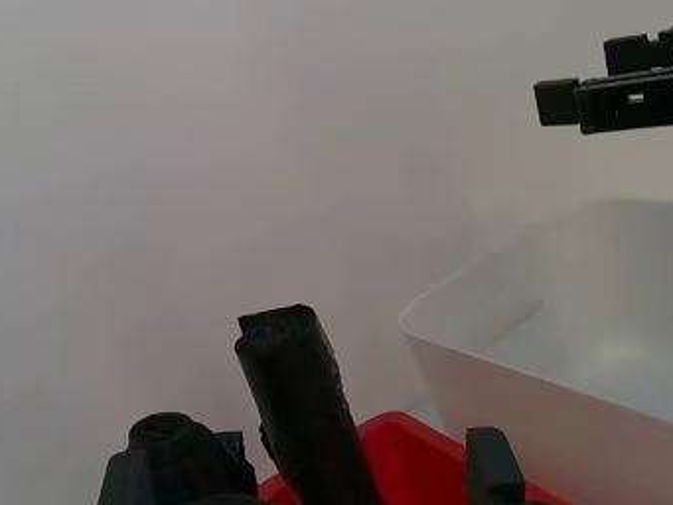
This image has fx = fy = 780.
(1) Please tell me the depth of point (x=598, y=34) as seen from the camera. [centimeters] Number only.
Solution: 63.9
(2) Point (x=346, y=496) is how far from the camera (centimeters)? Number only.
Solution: 39.3
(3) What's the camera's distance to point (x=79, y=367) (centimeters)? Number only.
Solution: 44.6
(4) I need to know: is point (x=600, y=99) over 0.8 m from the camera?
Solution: no
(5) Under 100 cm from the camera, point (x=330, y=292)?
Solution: yes
